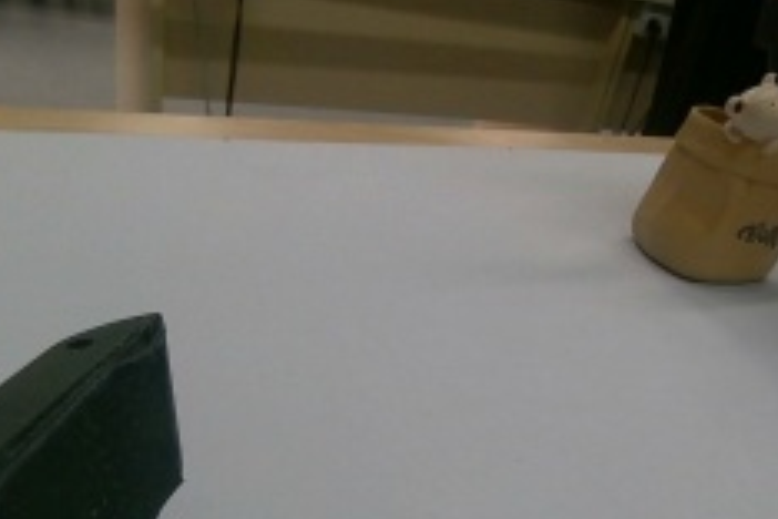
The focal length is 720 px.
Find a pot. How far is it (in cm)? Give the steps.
Position in the image: (726, 197)
Endpoints: (687, 278), (754, 144)
Size in pixels = sqrt((754 - 687)^2 + (278 - 144)^2) = 150 px
Real size ≈ 7.3 cm
Distance = focal length * real size / size in pixels = 720 * 7.3 / 150 = 35.0 cm
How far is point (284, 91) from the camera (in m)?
1.59
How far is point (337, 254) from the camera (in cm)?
32.5
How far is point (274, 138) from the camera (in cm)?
48.9
